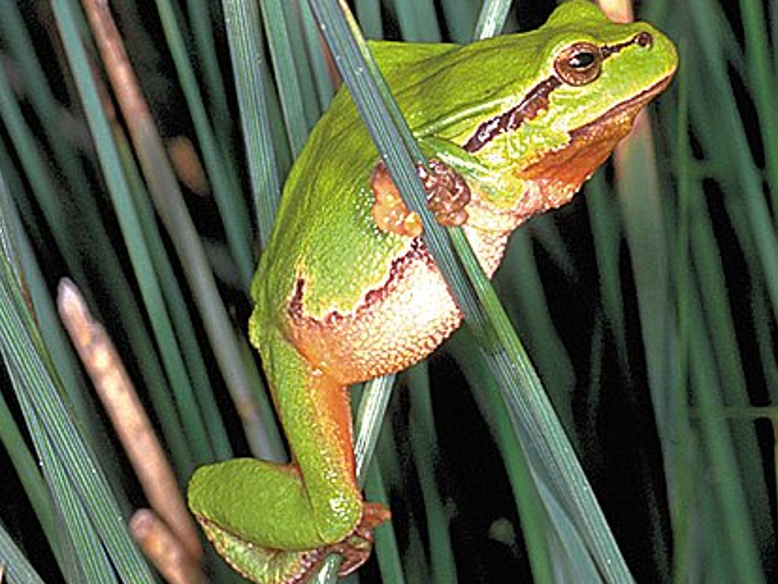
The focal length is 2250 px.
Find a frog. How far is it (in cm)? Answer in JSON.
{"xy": [385, 266], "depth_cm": 17.0}
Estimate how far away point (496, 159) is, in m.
0.172
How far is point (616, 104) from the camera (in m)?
0.171
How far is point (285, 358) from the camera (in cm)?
17.5
